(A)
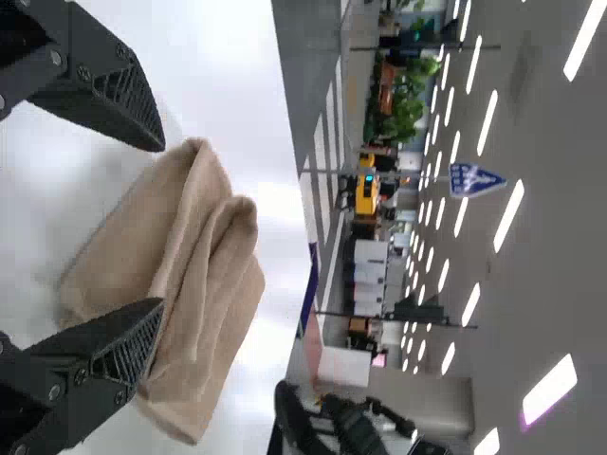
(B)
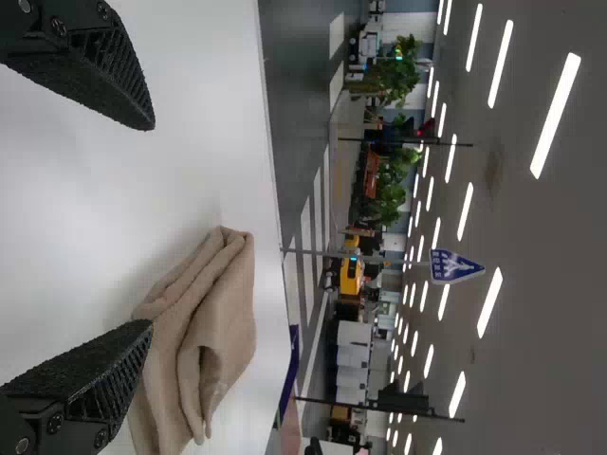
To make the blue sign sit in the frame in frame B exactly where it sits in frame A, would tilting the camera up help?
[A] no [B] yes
A
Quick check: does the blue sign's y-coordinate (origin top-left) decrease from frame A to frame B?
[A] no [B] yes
A
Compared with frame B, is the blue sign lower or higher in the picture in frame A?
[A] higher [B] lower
A
